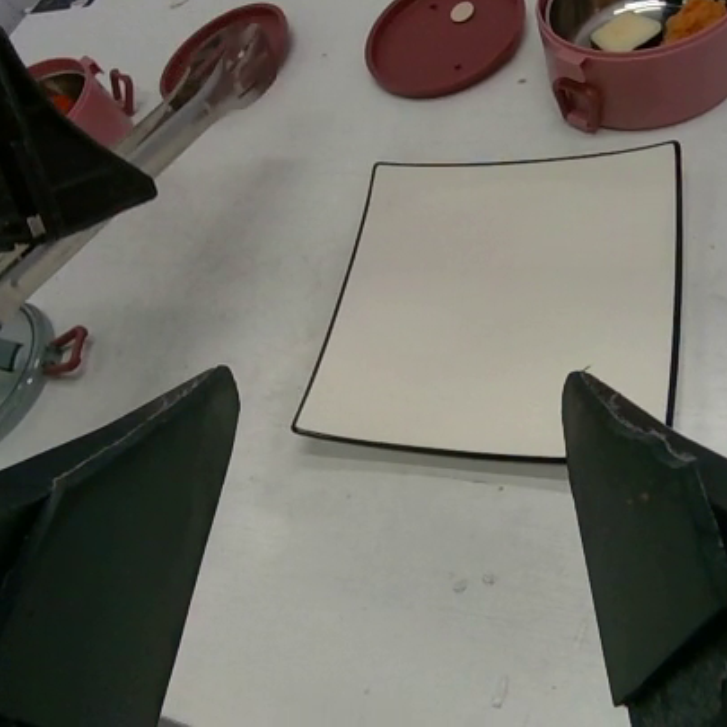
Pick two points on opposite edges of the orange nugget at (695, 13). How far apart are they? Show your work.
Actual size ≈ 4.1 cm
Endpoints: (664, 32), (718, 0)
Size in the image = √((718 - 664)² + (32 - 0)²) = 63 px
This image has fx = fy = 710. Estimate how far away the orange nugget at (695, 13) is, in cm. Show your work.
Depth = focal length · actual size / size in the image = 710 · 4.1 / 63 = 46.2 cm
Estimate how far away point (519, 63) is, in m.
0.570
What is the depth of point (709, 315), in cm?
40.4
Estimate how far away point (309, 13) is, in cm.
70.7
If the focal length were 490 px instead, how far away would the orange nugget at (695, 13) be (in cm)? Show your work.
Depth = focal length · actual size / size in the image = 490 · 4.1 / 63 = 31.9 cm
